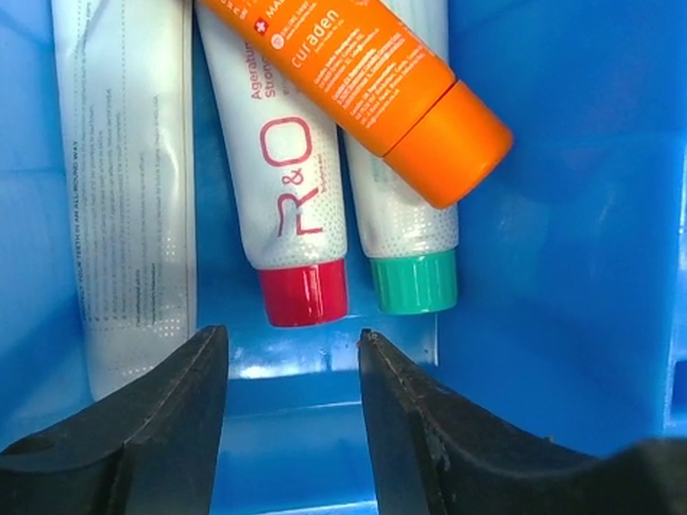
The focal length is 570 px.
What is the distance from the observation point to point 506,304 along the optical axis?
0.534ft

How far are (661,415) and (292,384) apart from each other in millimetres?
126

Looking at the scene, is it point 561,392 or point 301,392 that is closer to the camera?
point 561,392

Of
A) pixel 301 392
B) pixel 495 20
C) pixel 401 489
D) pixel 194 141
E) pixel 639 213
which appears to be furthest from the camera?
pixel 301 392

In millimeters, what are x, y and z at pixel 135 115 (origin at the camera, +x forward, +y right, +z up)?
(164, -62, 42)

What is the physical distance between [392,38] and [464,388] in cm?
11.5

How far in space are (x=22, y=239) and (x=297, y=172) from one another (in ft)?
0.25

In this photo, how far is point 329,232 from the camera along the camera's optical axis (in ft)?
0.56

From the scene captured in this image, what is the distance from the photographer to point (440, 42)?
180 millimetres

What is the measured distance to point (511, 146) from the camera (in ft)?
0.49

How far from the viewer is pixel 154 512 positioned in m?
0.07

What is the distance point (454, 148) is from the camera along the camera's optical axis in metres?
0.14

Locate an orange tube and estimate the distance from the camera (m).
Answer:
[324, 31], 0.141 m

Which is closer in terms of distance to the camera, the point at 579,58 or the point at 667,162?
the point at 667,162

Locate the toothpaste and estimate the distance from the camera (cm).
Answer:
(288,182), 16.7 cm

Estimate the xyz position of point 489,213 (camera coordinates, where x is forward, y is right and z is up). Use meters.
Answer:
(0.170, 0.042, 0.013)

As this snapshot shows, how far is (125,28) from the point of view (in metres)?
0.16

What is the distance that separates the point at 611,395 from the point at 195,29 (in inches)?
6.03

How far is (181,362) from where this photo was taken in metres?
0.11

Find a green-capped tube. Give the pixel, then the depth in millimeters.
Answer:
(411, 255), 178 millimeters
